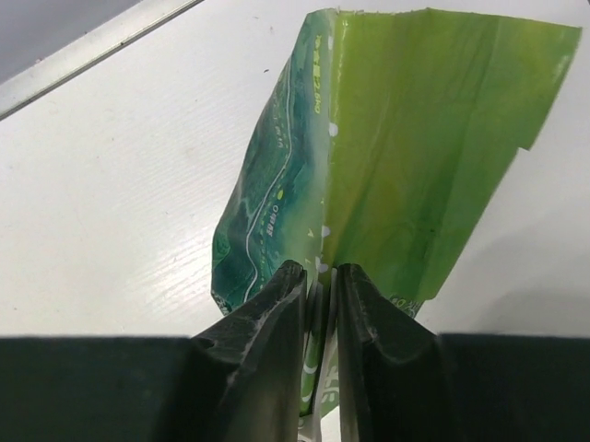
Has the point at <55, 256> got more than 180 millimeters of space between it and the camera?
Yep
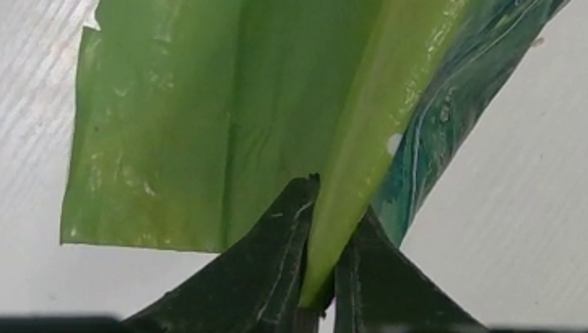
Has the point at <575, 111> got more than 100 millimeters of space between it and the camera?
Yep
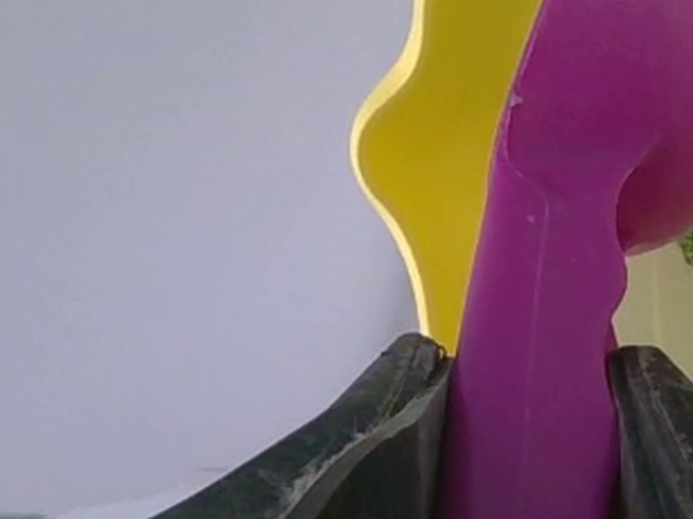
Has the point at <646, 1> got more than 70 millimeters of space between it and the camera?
Yep
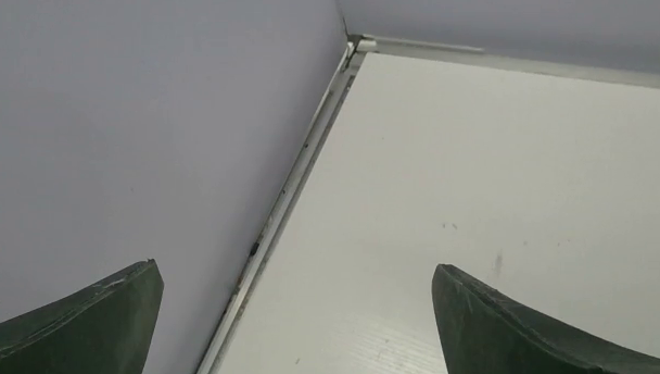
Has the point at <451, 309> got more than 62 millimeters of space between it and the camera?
Yep
